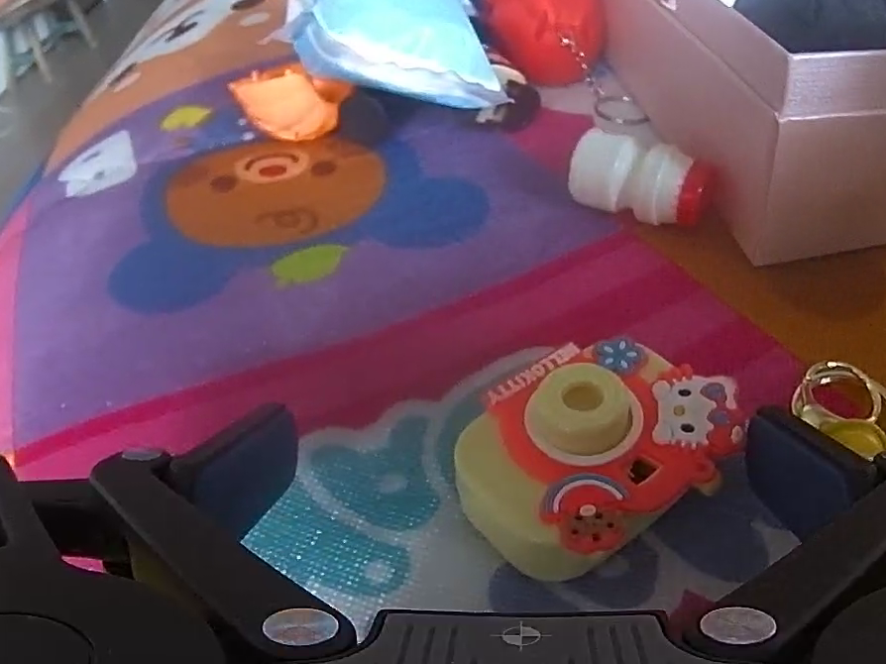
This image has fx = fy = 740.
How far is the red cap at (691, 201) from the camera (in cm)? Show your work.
Physical span ≈ 2.0 cm
Edges: (683, 225), (705, 164)
Span in pixels = √((705 - 683)² + (225 - 164)²) = 65 px
Distance = focal length · physical span / span in pixels = 740 · 2.0 / 65 = 22.8 cm
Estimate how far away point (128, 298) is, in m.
0.205
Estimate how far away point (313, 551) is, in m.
0.141
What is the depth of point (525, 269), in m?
0.221
